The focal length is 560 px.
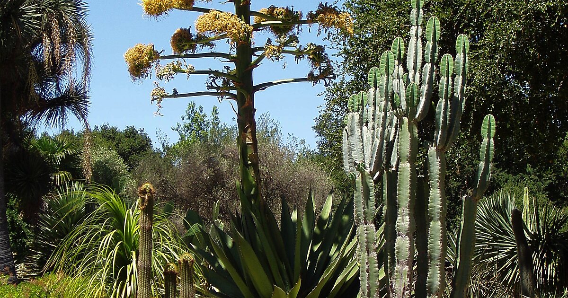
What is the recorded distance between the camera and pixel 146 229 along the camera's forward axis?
341 centimetres

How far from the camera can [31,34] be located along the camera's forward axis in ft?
40.5

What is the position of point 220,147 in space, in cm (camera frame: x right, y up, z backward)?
(-215, 6, -1898)

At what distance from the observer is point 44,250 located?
9781 mm

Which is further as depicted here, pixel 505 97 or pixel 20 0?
pixel 20 0

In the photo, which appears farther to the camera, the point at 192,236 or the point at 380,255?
the point at 192,236

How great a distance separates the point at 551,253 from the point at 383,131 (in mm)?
4809

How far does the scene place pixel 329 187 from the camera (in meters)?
18.0

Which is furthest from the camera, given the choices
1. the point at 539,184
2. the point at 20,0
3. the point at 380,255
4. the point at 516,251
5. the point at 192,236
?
the point at 539,184

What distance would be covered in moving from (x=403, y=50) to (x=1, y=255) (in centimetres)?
872

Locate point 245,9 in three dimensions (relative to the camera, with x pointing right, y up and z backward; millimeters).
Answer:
(-369, 1336, -5379)

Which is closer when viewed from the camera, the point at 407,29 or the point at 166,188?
the point at 407,29

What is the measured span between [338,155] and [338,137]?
0.46 meters

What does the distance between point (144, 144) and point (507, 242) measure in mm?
37959

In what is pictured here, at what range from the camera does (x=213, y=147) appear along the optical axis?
1898 centimetres

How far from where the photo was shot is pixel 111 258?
5.01m

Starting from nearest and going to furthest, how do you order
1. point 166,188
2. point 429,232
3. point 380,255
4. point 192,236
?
point 429,232
point 380,255
point 192,236
point 166,188

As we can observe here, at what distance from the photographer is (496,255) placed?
8453 millimetres

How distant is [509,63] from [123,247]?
20.1ft

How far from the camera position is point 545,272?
7949 mm

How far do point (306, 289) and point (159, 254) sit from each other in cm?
141

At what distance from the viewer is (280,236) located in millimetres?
5395

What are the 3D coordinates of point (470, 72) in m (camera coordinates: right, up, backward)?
(2.81, 1.15, -8.48)
